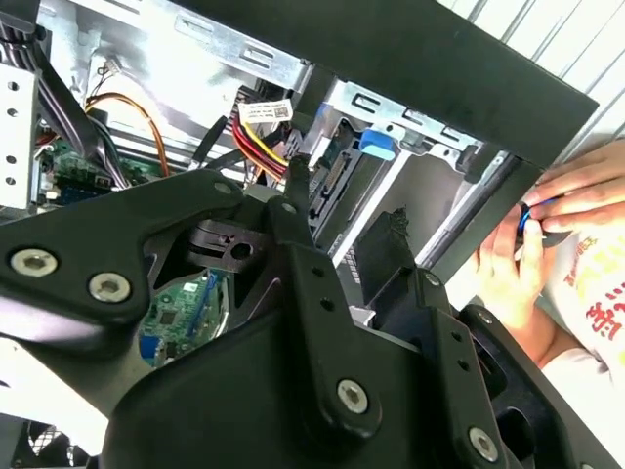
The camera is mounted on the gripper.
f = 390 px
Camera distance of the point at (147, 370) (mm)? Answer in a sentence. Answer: Measured from the camera, the point at (147, 370) is 66 millimetres away.
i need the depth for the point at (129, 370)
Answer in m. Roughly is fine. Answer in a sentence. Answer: The camera sees the point at (129, 370) at a depth of 0.06 metres.
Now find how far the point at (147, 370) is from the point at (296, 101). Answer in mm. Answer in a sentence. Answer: The distance separating the point at (296, 101) and the point at (147, 370) is roughly 117 millimetres.
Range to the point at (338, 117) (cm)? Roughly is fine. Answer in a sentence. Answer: The camera sees the point at (338, 117) at a depth of 18 centimetres.
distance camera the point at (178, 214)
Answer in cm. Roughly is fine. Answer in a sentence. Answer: Measured from the camera, the point at (178, 214) is 9 centimetres away.
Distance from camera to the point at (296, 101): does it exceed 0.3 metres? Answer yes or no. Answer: no
